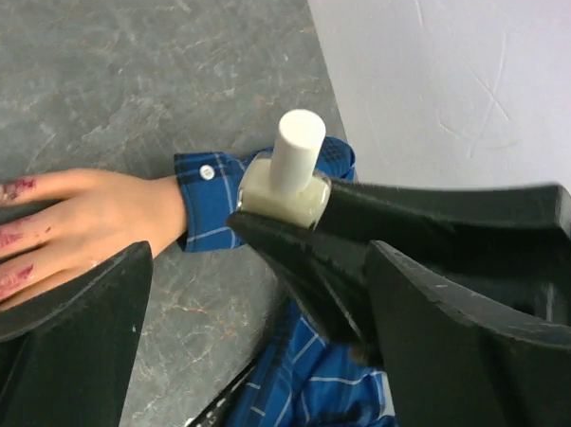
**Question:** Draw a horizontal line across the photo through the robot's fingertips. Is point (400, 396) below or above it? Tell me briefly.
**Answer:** Point (400, 396) appears below the robot's fingertips in the photo.

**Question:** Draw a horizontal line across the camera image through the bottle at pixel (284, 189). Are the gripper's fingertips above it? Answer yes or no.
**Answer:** No.

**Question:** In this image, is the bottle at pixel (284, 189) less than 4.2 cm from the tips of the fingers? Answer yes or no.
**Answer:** Yes.

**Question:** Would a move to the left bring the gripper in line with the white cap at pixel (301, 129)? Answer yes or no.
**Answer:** No.

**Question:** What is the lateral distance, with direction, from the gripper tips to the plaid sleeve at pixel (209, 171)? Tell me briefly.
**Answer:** Something like 4.3 cm left.

